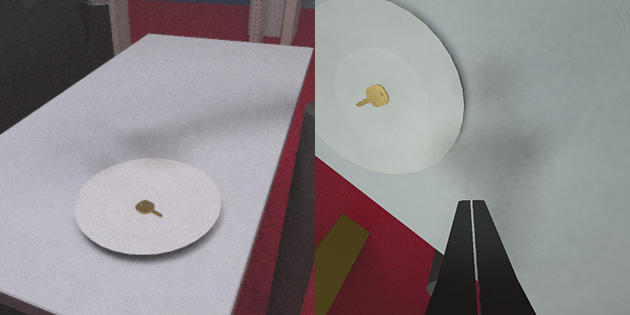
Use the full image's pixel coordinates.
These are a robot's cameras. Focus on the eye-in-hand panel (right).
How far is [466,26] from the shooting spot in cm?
23.2

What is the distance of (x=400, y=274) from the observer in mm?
1840

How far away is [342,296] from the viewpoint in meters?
2.121

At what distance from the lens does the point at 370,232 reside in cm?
156.7

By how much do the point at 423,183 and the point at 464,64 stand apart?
0.607 feet

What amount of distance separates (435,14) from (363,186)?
269 millimetres

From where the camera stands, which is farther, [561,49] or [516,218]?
[516,218]

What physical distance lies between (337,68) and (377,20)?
0.256 feet

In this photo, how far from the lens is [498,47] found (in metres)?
0.241

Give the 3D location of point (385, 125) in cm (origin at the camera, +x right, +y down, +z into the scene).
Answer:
(-11.6, -4.2, 28.9)

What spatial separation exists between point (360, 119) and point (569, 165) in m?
0.291

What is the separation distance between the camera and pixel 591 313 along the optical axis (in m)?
0.521

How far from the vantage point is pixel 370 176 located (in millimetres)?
340

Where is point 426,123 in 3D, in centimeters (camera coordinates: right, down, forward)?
(-6.0, -4.4, 28.4)

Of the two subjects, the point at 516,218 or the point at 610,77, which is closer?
the point at 610,77

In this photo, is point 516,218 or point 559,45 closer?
point 559,45

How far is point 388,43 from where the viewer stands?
0.773ft
